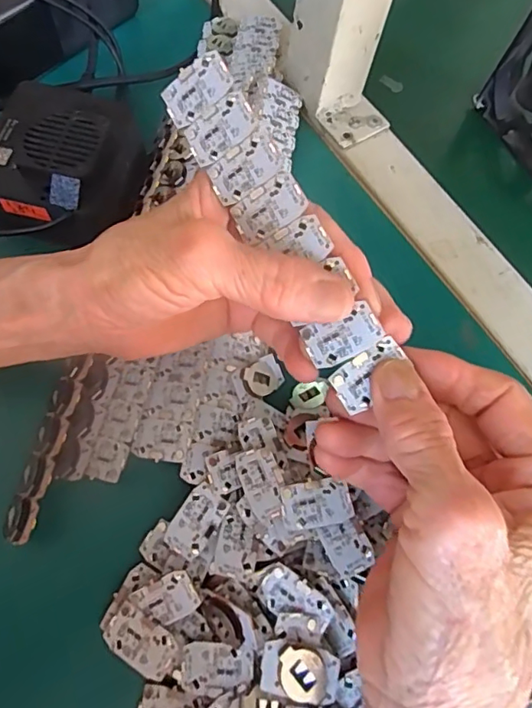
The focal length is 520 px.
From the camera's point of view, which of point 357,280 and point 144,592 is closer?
point 357,280

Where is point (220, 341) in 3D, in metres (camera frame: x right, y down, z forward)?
(-0.023, -0.009, 0.265)

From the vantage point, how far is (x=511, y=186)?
1.244 feet

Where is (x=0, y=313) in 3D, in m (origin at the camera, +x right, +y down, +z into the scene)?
(-0.108, -0.018, 0.207)

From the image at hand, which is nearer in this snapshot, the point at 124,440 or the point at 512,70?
the point at 124,440

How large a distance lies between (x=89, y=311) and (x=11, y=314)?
0.039 meters

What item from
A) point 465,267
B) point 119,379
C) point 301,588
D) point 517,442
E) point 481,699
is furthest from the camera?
point 465,267

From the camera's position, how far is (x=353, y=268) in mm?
187

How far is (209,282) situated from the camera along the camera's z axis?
17.9cm

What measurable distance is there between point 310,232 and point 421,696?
141 millimetres

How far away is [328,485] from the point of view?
237mm

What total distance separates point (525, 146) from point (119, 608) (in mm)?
355

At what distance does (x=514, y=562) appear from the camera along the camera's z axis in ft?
0.523

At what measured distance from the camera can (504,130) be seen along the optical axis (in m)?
0.348

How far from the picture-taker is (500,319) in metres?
0.304

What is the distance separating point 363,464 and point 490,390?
0.185 ft

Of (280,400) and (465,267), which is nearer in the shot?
(280,400)

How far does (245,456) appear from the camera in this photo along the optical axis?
0.243 meters

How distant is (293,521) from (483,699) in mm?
94

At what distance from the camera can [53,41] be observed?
0.323 meters

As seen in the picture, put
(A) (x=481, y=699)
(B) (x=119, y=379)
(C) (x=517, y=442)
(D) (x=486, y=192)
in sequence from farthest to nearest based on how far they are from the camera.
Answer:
(D) (x=486, y=192) → (B) (x=119, y=379) → (C) (x=517, y=442) → (A) (x=481, y=699)

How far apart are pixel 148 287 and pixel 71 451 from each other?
0.108m

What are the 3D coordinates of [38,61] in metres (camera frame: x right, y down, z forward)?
(-0.159, -0.205, 0.332)
